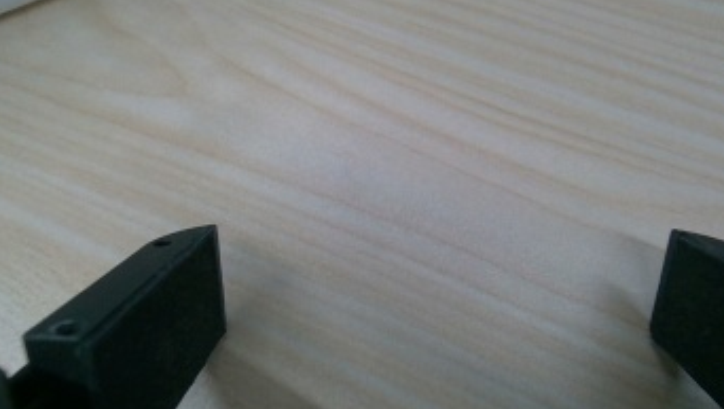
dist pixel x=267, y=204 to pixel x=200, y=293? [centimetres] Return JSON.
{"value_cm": 4.4}
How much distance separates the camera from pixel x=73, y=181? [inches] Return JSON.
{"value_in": 4.8}
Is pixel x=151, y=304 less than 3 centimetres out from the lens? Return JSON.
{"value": false}
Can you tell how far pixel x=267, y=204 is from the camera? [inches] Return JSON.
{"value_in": 4.6}
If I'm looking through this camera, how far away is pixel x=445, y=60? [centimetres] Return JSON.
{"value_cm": 13.5}
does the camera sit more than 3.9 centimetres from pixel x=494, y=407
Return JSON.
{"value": true}
